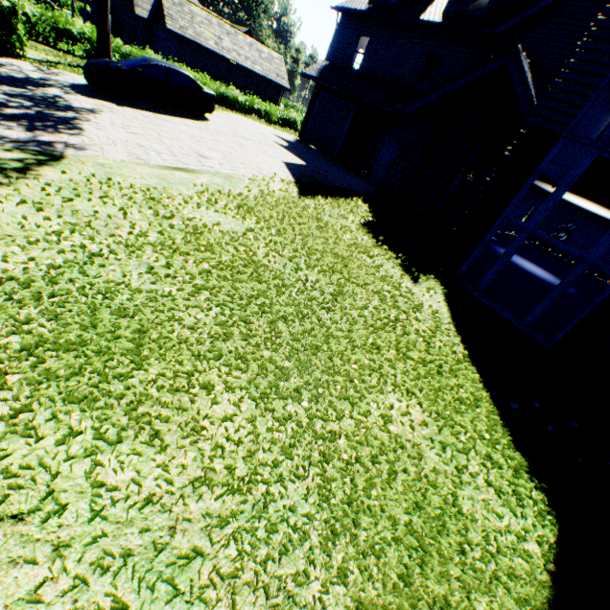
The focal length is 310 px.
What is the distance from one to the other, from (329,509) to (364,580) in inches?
23.3

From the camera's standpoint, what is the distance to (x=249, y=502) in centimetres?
286

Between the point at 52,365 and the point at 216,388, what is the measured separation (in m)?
1.66

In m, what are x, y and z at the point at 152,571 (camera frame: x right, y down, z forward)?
(-1.12, 1.96, 2.26)

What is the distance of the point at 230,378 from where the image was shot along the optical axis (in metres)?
3.88

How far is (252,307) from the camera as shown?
4852 mm

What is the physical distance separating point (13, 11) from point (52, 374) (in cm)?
1724

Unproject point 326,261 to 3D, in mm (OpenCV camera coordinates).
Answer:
(472, -955, 6707)

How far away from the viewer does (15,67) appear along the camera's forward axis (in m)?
11.2

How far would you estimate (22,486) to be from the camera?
2.33 m

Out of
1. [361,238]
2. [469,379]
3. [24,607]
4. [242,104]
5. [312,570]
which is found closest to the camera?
[24,607]

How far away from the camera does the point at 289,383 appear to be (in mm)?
4067

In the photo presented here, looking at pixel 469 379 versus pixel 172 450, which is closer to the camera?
pixel 172 450

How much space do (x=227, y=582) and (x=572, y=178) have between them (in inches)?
329

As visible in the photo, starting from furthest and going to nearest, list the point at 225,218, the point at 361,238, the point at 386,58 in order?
the point at 386,58, the point at 361,238, the point at 225,218

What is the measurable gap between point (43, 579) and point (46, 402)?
141cm

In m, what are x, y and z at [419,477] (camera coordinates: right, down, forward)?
(1.33, 2.00, 3.56)

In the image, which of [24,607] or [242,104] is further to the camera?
[242,104]

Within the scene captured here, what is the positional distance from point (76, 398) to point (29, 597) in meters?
1.48

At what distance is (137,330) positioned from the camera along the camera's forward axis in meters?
3.89

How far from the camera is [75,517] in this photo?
7.65ft

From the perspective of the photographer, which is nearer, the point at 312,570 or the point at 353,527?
the point at 312,570

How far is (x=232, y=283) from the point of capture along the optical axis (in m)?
5.16
